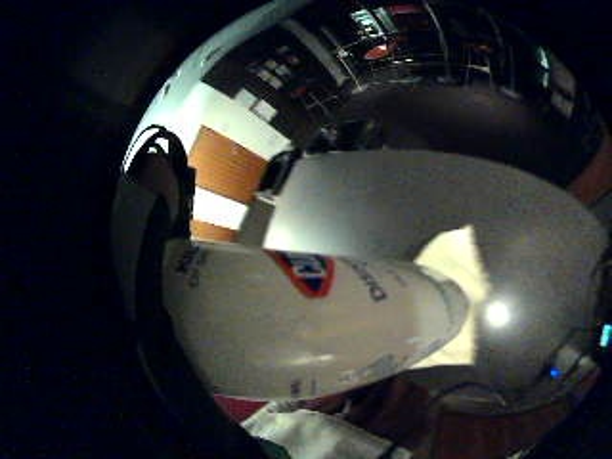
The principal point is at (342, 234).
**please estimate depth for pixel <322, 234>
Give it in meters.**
0.475

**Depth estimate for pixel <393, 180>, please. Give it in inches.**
15.3

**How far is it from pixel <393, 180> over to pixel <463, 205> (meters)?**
0.204

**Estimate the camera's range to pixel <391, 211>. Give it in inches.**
14.8

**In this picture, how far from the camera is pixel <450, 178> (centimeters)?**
30.3

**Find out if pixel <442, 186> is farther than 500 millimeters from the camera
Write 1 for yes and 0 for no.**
0

